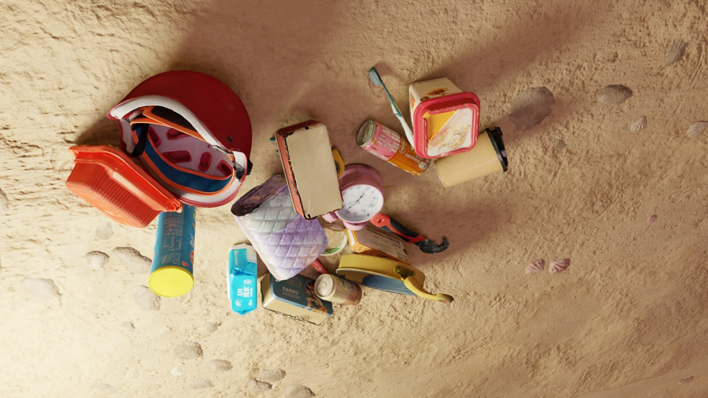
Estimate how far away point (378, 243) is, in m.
1.10
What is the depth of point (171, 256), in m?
0.87
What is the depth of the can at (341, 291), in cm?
117.4
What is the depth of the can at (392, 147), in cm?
96.6
